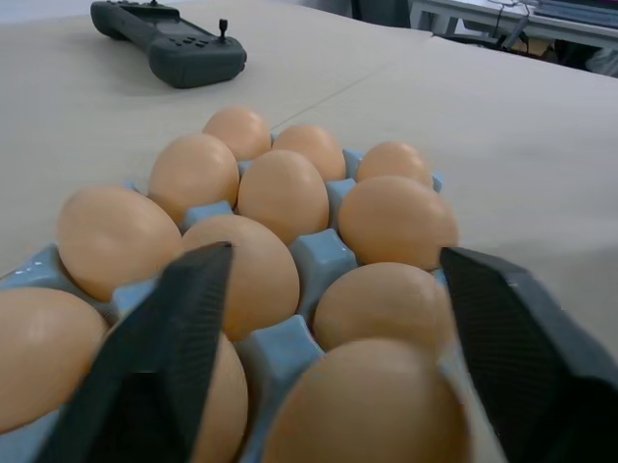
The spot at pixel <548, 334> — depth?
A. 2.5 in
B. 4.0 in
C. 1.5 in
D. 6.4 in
A
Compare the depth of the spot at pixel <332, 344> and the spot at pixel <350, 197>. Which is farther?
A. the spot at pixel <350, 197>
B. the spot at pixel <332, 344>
A
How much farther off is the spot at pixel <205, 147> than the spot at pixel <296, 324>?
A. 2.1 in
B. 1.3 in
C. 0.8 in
A
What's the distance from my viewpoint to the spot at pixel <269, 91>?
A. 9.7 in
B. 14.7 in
B
